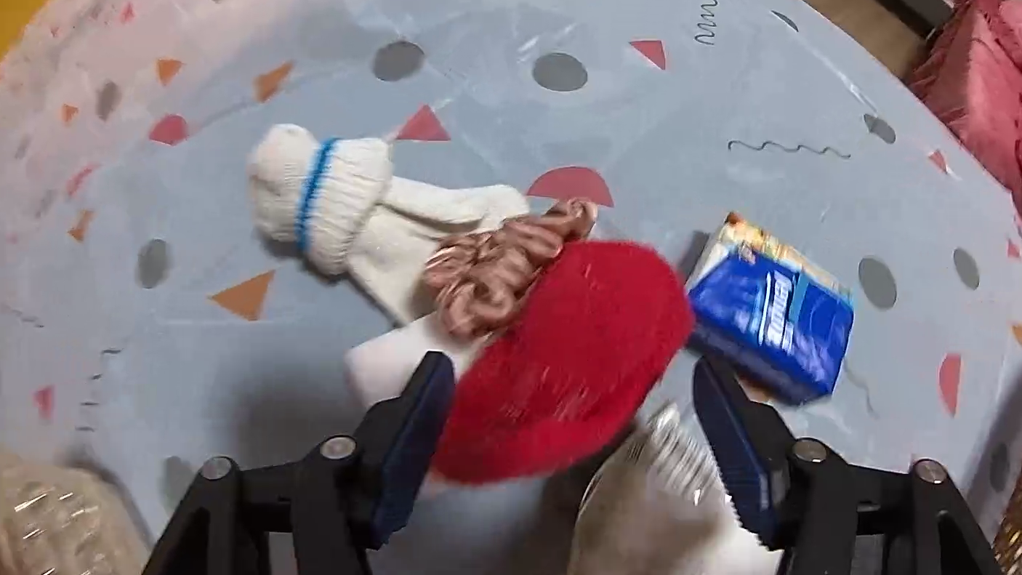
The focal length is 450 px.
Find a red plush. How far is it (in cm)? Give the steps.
Pixel: (602, 324)
Endpoints: (506, 330), (626, 424)
Size in the image = √((626 − 506)² + (424 − 330)²) = 152 px
Actual size ≈ 4.3 cm
Distance from the camera = focal length × actual size / size in the image = 450 × 4.3 / 152 = 12.7 cm
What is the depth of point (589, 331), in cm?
11.7
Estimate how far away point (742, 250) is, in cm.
16.9
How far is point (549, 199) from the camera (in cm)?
20.0
